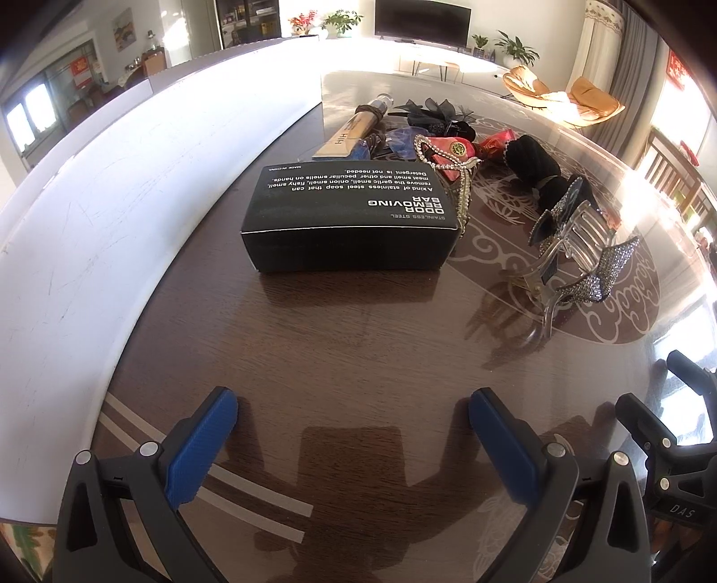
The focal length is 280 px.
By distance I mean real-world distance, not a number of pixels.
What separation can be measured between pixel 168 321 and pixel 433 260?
147 millimetres

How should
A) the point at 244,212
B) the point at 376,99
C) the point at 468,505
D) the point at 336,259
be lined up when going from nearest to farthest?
the point at 468,505
the point at 336,259
the point at 244,212
the point at 376,99

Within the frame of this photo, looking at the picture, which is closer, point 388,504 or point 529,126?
point 388,504

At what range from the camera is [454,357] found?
0.404ft

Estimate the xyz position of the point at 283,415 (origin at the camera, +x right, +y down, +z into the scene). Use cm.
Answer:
(-2.9, 4.2, 11.0)

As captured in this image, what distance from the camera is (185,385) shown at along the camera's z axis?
0.374 ft

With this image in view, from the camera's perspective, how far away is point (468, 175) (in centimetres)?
15.1

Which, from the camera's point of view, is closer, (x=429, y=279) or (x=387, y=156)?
(x=429, y=279)

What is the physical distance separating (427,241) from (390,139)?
10.7 cm

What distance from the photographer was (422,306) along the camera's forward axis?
13.6cm

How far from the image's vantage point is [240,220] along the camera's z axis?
0.17 meters

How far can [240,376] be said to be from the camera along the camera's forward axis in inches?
4.63

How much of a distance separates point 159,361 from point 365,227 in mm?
123

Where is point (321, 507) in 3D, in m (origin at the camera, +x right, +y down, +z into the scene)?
(-0.012, 0.076, 0.091)

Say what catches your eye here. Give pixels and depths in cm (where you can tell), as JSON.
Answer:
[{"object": "tan tube", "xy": [353, 132], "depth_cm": 20.3}, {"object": "gold rhinestone clip", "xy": [453, 179], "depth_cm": 15.9}, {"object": "black box", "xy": [353, 220], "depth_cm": 11.5}, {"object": "rhinestone bow", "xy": [598, 282]}, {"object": "black mesh bow", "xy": [429, 114]}, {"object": "white board", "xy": [112, 224]}]

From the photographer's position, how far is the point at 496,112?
31.1 cm

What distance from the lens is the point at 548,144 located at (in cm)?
27.0

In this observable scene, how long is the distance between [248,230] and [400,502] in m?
0.13
